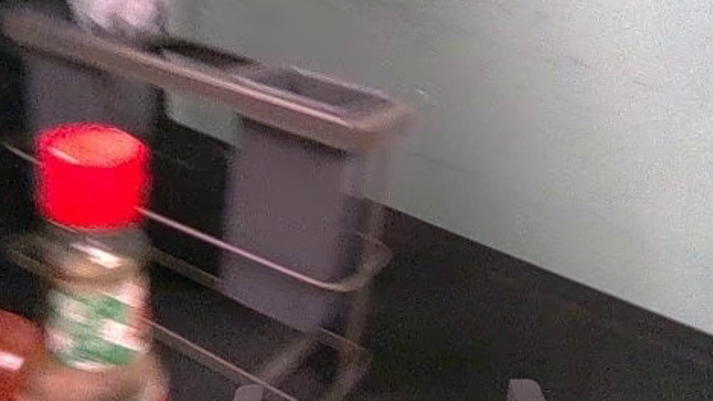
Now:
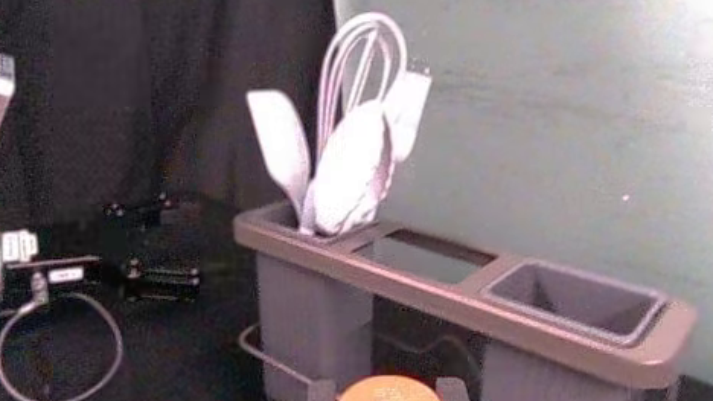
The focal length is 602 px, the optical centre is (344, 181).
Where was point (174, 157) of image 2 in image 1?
out of view
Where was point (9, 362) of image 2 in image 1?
out of view
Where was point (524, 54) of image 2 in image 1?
out of view
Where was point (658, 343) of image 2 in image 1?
[373, 118]
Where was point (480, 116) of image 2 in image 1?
[301, 3]
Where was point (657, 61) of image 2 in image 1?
out of view
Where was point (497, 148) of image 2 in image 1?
[314, 37]
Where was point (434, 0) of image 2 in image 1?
out of view
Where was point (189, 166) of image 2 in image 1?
out of view
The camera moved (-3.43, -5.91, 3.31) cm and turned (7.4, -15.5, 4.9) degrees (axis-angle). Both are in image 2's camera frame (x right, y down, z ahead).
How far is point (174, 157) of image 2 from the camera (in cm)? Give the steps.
In image 1: out of view, so can't triangulate
Depth by eye ≈ 95.7 cm
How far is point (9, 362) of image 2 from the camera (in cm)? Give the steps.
In image 1: out of view, so can't triangulate
Depth by eye ≈ 48.3 cm
